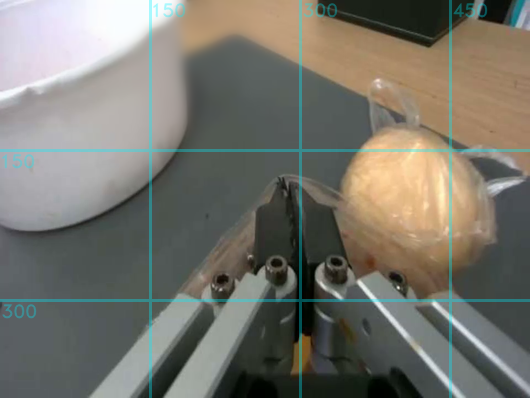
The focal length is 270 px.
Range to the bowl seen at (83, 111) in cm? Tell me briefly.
16.4 centimeters or so.
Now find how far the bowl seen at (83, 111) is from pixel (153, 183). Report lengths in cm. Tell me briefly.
The distance is about 8.4 centimeters.
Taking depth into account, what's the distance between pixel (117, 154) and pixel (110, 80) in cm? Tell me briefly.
approx 4.3 centimeters
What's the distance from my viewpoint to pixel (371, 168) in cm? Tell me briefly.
I'd estimate 16.0 centimeters.
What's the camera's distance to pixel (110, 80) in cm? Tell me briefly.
Somewhere near 16.8 centimeters.
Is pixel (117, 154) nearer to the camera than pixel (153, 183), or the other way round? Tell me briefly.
Pixel (117, 154), it seems.
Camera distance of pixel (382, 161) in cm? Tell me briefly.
Around 15.6 centimeters.
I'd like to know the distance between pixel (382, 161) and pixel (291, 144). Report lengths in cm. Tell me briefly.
It's about 11.3 centimeters.
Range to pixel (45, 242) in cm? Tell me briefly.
That's 21.9 centimeters.
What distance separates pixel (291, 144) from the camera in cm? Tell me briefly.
Looks like 25.8 centimeters.
